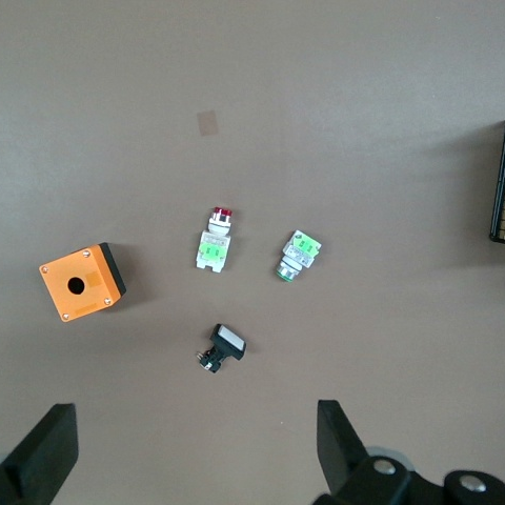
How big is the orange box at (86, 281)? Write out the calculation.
Real size ≈ 8.8 cm
Edge pixels: (50, 296), (117, 269)
Size in pixels = √((117 - 50)² + (296 - 269)²) = 72 px
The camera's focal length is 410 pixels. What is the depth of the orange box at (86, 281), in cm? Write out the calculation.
Depth = focal length · real size / size in pixels = 410 · 8.8 / 72 = 50.1 cm
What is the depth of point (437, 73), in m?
0.509
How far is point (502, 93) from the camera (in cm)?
51.1
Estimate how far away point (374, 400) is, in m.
0.585
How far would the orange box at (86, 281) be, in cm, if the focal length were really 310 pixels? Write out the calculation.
Depth = focal length · real size / size in pixels = 310 · 8.8 / 72 = 37.9 cm
